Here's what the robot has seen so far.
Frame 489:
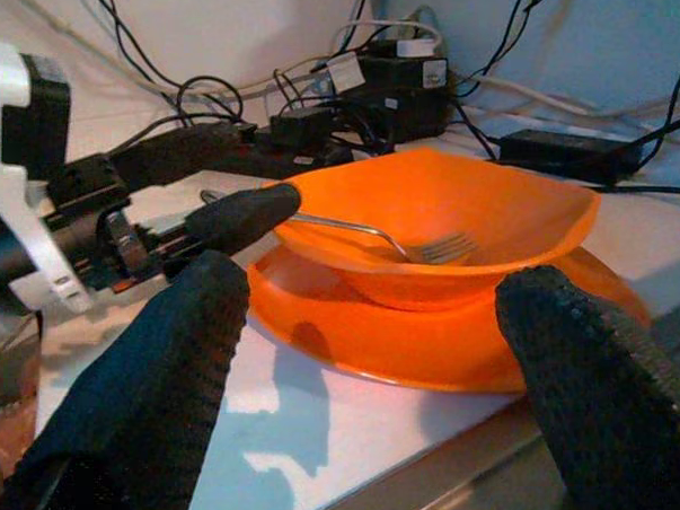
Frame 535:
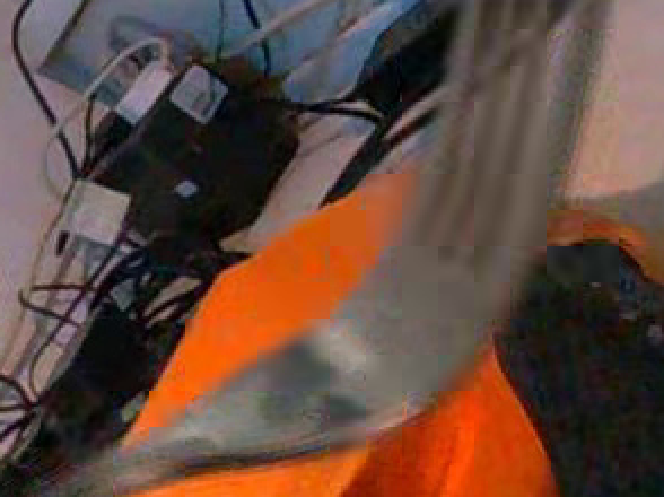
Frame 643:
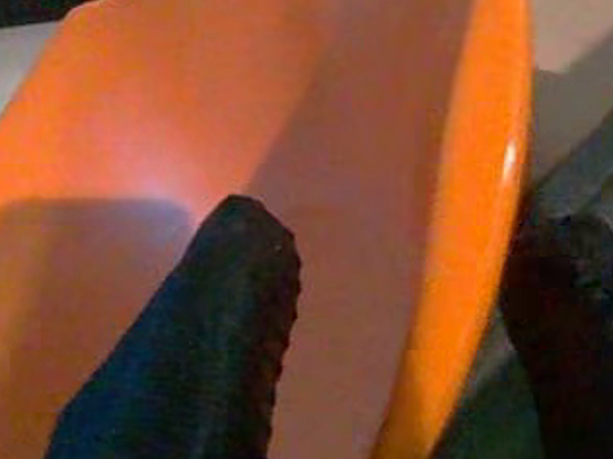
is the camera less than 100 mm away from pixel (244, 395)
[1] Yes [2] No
1
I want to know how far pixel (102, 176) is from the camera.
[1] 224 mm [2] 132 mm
1
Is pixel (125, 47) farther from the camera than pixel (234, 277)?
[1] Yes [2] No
1
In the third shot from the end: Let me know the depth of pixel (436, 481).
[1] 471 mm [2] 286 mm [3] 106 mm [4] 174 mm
4
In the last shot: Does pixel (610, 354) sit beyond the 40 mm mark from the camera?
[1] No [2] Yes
2
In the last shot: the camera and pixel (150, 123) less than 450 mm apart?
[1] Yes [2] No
1
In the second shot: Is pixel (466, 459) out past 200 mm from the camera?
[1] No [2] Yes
2
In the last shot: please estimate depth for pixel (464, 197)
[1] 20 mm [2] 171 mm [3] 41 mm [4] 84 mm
4
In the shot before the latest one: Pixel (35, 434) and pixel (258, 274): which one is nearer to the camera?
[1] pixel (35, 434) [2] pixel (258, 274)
2
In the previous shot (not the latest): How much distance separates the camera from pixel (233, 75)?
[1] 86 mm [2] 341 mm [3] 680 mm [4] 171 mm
3
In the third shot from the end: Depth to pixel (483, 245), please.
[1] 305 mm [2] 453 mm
1
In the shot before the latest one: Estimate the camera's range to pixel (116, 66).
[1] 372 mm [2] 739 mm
2
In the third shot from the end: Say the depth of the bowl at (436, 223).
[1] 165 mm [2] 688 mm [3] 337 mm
3
